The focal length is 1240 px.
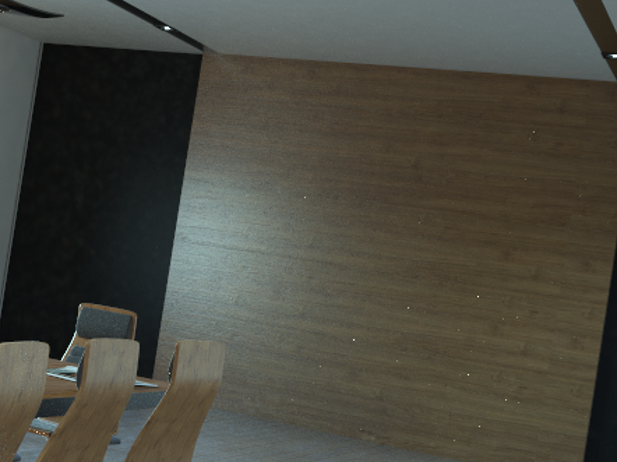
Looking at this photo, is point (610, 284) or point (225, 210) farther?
point (225, 210)

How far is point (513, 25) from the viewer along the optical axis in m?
10.1

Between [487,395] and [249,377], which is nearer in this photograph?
[487,395]

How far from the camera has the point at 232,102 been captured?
42.9ft

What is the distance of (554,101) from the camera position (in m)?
12.0

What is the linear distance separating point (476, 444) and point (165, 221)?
13.2 ft

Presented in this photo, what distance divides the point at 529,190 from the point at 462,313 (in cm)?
132

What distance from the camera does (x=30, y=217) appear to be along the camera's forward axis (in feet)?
45.6

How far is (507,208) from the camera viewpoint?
39.5 feet

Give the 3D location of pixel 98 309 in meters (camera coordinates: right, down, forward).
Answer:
(-1.25, 0.47, 7.29)

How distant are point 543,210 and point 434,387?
1970 millimetres

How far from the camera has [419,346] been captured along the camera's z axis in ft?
40.0

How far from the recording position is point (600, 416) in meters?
11.7

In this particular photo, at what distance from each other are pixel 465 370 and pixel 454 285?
0.82 m

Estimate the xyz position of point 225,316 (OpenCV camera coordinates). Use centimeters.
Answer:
(-87, 89, 1289)

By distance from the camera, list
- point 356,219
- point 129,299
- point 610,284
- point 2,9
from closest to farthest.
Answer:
point 2,9
point 610,284
point 356,219
point 129,299

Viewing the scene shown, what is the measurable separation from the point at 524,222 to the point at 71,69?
5.37m

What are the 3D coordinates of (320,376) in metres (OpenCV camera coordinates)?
(0.11, 1.46, 12.50)

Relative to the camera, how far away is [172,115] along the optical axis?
44.0 ft

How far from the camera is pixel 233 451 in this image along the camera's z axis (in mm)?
10018

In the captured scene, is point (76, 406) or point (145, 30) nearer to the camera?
point (76, 406)

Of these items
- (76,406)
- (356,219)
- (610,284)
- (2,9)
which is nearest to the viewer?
(76,406)

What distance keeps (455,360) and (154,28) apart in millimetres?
4388
